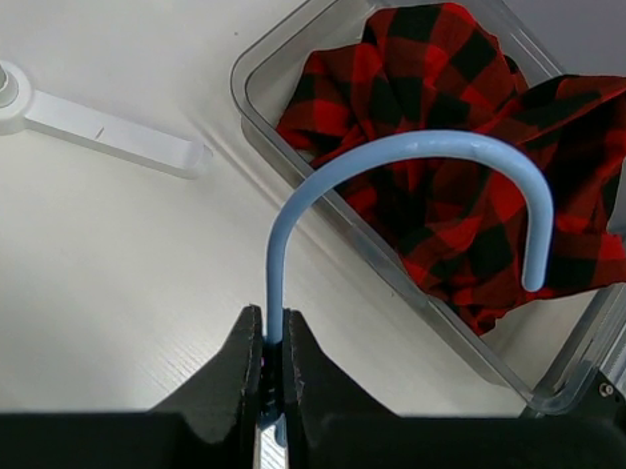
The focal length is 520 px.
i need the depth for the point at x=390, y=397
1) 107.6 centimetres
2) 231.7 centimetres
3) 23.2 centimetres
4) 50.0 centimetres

4) 50.0 centimetres

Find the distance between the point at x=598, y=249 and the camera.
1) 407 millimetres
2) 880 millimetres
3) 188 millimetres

1) 407 millimetres

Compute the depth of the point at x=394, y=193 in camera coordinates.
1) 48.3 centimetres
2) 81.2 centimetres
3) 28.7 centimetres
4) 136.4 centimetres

1) 48.3 centimetres

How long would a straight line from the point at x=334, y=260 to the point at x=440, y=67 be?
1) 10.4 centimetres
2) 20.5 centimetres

2) 20.5 centimetres

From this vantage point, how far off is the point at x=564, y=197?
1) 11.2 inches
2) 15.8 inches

2) 15.8 inches

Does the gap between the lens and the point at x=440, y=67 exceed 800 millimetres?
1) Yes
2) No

2) No

